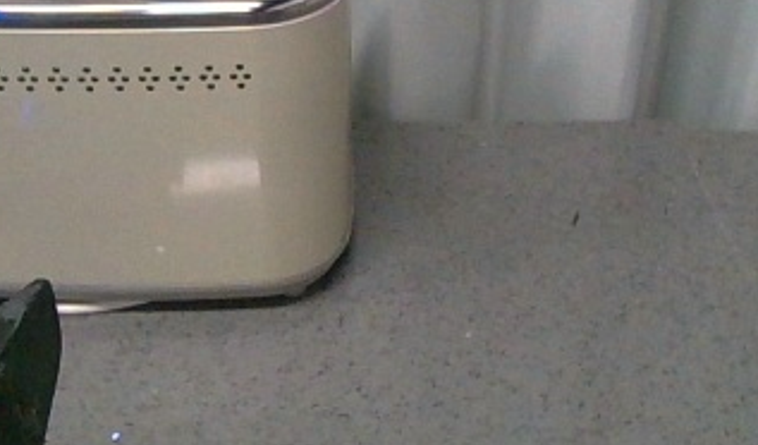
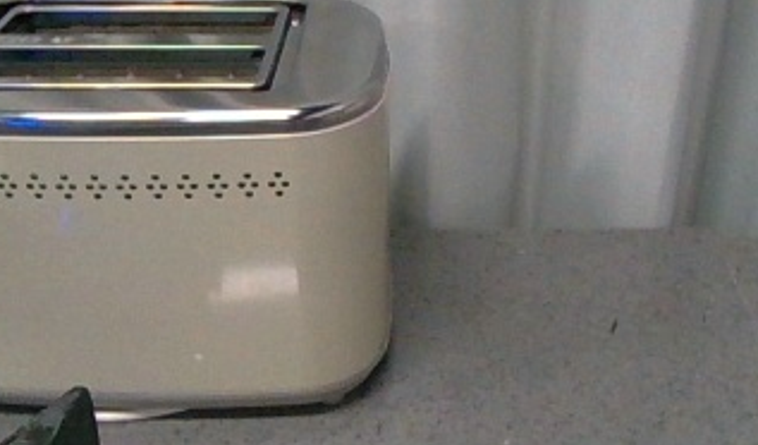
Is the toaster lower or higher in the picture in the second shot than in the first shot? lower
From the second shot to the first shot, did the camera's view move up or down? down
